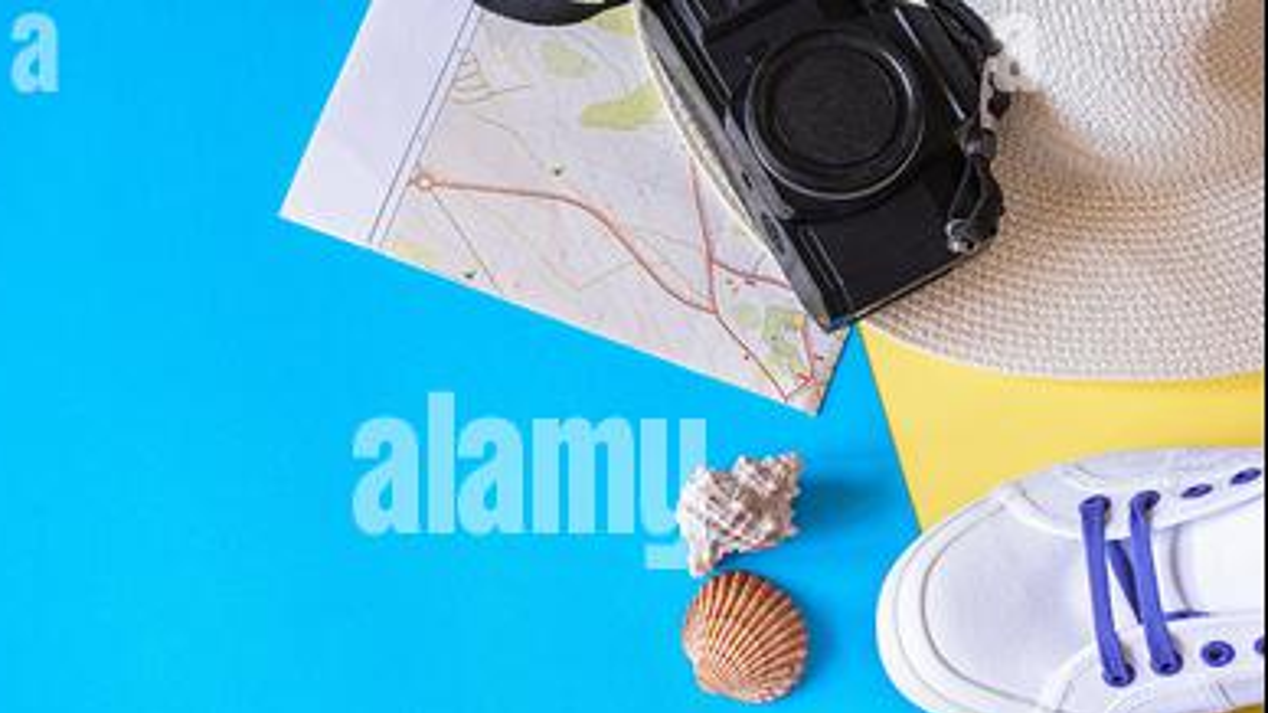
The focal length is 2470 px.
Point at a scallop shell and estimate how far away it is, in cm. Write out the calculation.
Pixel: (746, 639)
Edges: (714, 580), (779, 698)
Apparent span = √((779 − 714)² + (698 − 580)²) = 135 px
Real span ≈ 4.9 cm
Depth = focal length × real span ÷ apparent span = 2470 × 4.9 ÷ 135 = 89.7 cm
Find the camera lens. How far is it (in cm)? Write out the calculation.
Pixel: (834, 116)
Edges: (753, 93), (919, 135)
Apparent span = √((919 − 753)² + (135 − 93)²) = 171 px
Real span ≈ 5.9 cm
Depth = focal length × real span ÷ apparent span = 2470 × 5.9 ÷ 171 = 85.2 cm
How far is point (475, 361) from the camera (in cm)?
92.0
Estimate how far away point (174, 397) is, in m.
0.92
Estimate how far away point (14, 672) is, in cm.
92.7
